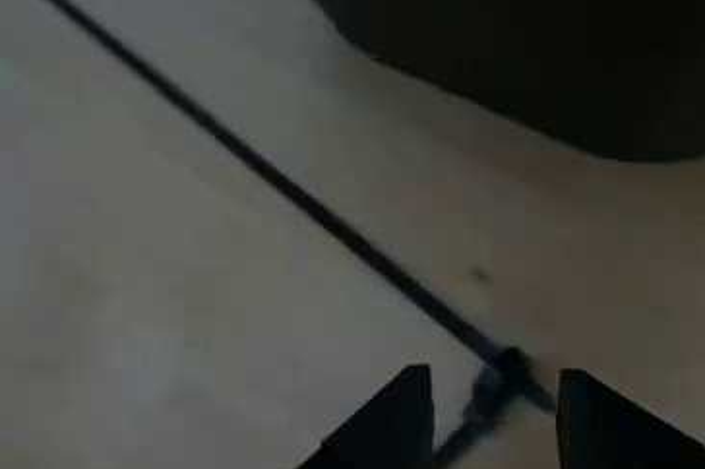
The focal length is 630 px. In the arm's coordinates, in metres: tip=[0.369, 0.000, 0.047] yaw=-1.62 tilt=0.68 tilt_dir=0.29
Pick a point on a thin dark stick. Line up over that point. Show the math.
Thin dark stick: pixel (258, 165)
Going straight down, the gripper lands at: (530, 412)
Gap right in the image ≈ -0.078 m
Gap up in the image ≈ 0.073 m
Image right, in the arm's axes = (cos(yaw), sin(yaw)) = (cos(-1.62), sin(-1.62)) = (-0.049, -0.999)
Image up, in the arm's axes = (-sin(yaw), cos(yaw)) = (0.999, -0.049)
Move = gap right × image right + gap up × image up = -0.078 × (-0.049, -0.999) + 0.073 × (0.999, -0.049) = (0.077, 0.074) m
Goal = tip + move = (0.369, 0.000) + (0.077, 0.074) = (0.446, 0.074) m
Distance to move = √(0.077² + 0.074²) = 0.107 m
Lined up already (within 0.02 m)? 0.107 ≥ 0.02, so no
